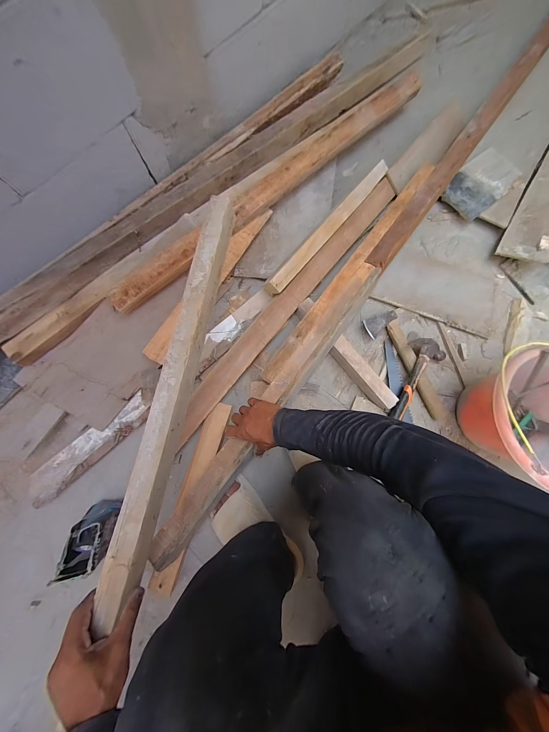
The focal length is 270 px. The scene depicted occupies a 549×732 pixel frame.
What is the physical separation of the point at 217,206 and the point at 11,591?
1.05 meters

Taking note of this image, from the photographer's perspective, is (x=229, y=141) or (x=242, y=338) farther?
(x=229, y=141)

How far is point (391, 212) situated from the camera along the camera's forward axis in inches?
28.14

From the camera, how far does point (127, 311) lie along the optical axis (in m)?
0.65

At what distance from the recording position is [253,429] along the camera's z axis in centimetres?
51.9

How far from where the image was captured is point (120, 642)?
37.2 centimetres

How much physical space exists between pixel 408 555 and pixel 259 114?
3.507 feet

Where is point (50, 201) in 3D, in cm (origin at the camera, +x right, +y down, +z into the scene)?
(-51.3, -37.7, 61.3)

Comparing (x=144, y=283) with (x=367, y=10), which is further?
(x=367, y=10)

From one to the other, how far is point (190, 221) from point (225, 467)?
24.57 inches

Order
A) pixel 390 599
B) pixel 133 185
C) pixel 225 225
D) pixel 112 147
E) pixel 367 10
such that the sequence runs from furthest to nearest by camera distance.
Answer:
pixel 367 10 → pixel 133 185 → pixel 112 147 → pixel 225 225 → pixel 390 599

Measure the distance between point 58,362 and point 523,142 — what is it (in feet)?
5.08

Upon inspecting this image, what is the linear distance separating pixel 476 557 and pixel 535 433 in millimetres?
679

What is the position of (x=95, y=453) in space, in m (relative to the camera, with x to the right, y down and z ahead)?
(-0.458, 0.223, 0.683)

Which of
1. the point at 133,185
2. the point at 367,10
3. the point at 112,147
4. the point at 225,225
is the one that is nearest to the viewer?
the point at 225,225

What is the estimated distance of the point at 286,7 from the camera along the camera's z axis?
680mm

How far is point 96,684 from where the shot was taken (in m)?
0.34

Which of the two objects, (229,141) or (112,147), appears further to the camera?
(229,141)

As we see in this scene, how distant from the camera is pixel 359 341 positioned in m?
0.75

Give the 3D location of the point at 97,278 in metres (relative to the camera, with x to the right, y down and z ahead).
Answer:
(-0.449, -0.222, 0.678)

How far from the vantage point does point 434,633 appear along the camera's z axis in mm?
194

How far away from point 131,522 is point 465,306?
3.045ft

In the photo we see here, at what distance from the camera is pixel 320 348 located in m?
0.61
